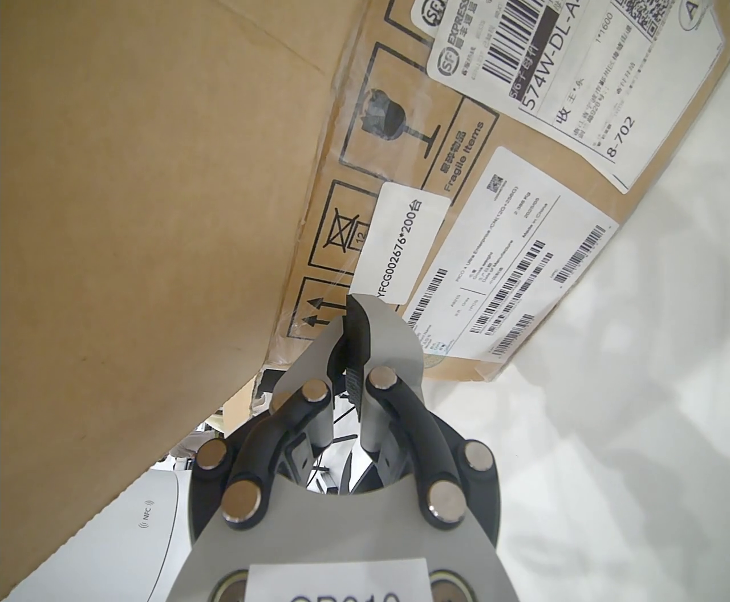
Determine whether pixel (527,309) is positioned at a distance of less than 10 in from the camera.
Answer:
yep
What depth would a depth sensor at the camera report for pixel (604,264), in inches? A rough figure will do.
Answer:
~6 in
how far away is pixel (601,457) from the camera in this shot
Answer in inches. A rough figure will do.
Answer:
~5 in
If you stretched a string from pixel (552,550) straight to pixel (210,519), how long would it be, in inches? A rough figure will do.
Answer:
~7 in
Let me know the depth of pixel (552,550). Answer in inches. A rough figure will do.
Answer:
~6 in
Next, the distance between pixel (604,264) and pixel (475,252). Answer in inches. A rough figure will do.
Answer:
~3 in
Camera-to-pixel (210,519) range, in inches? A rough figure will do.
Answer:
~2 in
